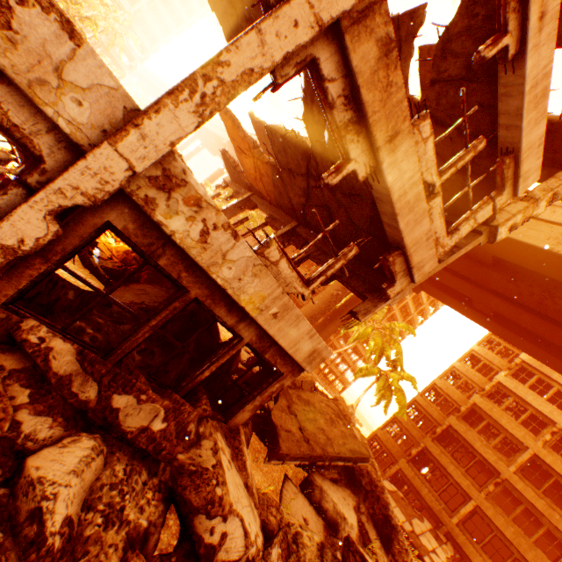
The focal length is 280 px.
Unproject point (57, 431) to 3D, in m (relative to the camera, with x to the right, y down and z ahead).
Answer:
(-2.43, 1.64, 3.06)

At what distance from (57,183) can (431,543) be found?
94.5 ft

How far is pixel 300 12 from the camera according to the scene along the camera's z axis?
9.40ft

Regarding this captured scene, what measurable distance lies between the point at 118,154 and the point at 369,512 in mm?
11298

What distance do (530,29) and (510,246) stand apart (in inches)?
581

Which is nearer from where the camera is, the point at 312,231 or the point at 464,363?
the point at 312,231

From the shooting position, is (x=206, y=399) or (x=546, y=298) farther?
(x=546, y=298)

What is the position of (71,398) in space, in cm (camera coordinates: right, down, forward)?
(-245, 137, 328)

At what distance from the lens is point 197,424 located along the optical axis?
14.4ft

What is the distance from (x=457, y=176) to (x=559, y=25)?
145 inches

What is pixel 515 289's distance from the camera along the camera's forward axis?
17.7 metres

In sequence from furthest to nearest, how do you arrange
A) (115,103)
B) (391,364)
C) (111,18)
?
(111,18) → (391,364) → (115,103)

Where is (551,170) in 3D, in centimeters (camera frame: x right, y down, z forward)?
(761, -309, 789)

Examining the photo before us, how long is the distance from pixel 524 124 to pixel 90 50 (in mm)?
6811

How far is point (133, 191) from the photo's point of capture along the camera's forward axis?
9.96 feet

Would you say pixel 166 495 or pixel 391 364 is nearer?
pixel 166 495

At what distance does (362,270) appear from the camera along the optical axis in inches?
297

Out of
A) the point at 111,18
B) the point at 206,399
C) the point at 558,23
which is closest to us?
the point at 206,399

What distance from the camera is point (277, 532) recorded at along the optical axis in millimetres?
4914

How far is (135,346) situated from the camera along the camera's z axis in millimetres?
4086

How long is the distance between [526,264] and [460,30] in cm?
1534

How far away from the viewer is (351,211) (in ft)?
22.0

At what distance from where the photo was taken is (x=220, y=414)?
5684 millimetres
